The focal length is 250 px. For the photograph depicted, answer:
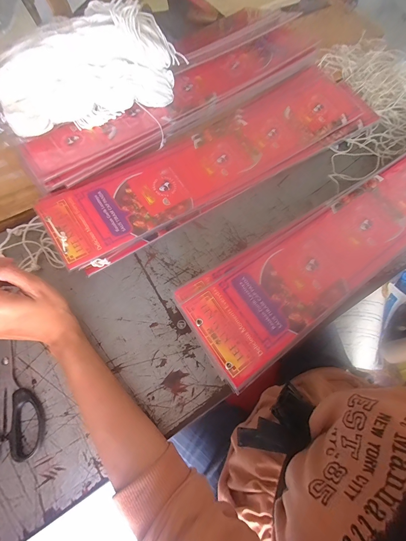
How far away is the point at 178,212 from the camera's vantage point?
0.369 meters

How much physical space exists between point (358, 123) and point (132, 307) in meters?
0.503

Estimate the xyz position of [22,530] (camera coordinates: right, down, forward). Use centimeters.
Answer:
(-17.9, 25.8, 25.0)

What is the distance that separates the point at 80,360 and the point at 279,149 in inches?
16.90

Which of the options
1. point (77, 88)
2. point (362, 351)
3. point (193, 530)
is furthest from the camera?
point (362, 351)

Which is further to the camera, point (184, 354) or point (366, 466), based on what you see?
point (184, 354)

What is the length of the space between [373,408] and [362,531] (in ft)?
0.302

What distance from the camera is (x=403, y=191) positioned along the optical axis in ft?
1.227

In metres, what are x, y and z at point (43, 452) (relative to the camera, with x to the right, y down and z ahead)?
(-0.171, 0.195, 0.270)

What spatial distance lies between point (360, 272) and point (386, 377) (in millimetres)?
939

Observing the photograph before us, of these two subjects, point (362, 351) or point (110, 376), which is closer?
point (110, 376)

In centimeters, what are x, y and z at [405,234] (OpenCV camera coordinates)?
(27.9, -4.9, 34.8)

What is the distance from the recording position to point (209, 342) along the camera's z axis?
278mm

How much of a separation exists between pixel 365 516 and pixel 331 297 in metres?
0.202

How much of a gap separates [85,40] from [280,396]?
0.556 metres

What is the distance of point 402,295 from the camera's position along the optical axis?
3.293ft

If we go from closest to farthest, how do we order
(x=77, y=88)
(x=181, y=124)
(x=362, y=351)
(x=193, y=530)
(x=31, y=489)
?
(x=193, y=530), (x=31, y=489), (x=77, y=88), (x=181, y=124), (x=362, y=351)

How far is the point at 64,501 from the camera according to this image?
0.848ft

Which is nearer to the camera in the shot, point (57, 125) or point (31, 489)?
point (31, 489)

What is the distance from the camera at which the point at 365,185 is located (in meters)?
0.367

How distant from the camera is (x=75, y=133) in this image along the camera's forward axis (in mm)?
382

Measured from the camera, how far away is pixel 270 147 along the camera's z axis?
42.9 cm

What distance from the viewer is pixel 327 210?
354 mm
